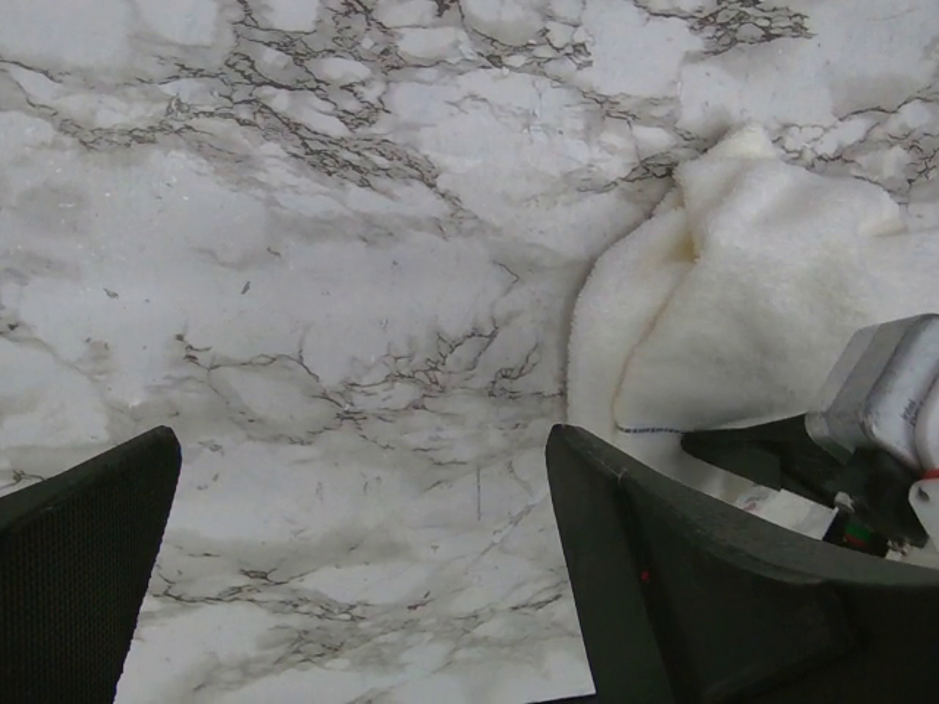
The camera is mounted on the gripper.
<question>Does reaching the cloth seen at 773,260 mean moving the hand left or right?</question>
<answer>Looks like right.</answer>
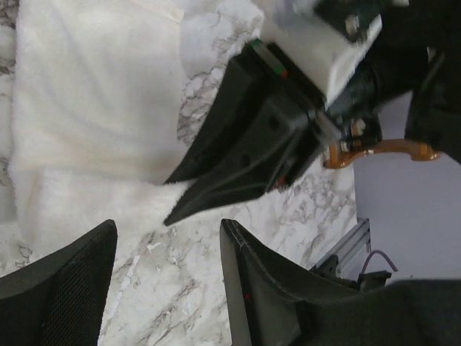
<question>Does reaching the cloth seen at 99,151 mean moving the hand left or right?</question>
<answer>Looks like left.</answer>
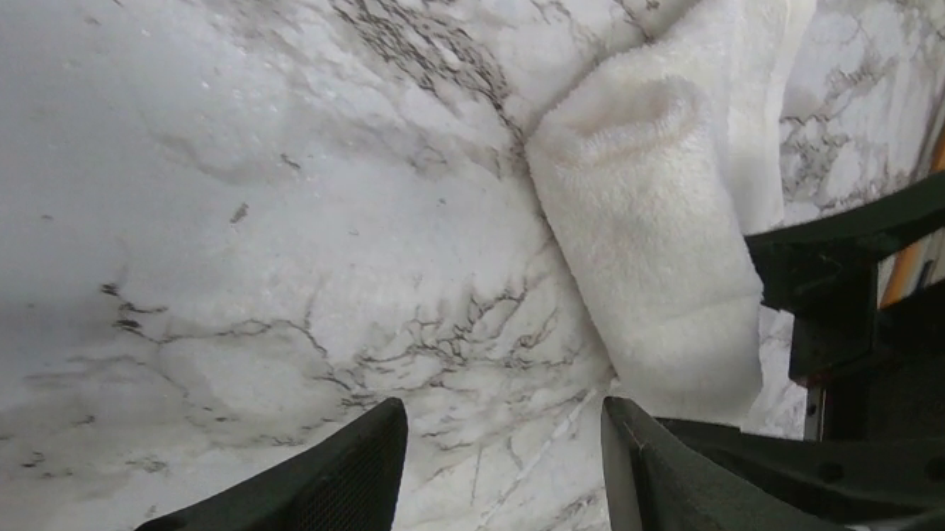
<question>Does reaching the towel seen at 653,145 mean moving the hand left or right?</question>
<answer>Looks like right.</answer>
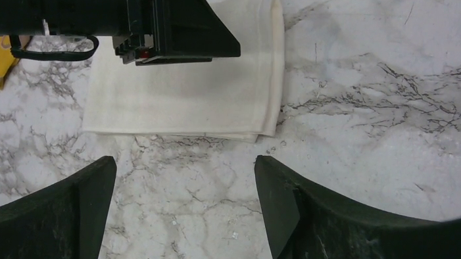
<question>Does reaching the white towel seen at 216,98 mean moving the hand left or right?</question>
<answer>Looks like right.</answer>
